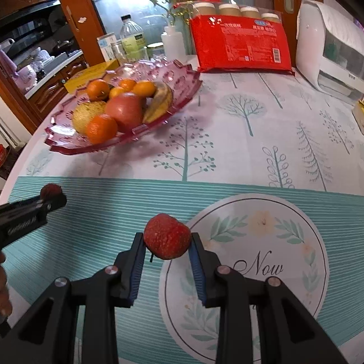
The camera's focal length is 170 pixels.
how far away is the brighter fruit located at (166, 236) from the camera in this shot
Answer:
9.9 cm
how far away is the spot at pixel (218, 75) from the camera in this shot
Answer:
36.3 cm
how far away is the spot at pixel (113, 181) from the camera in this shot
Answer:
22.6 cm
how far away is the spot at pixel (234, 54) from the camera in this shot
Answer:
31.9 cm
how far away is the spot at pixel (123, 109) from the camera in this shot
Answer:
21.9 cm
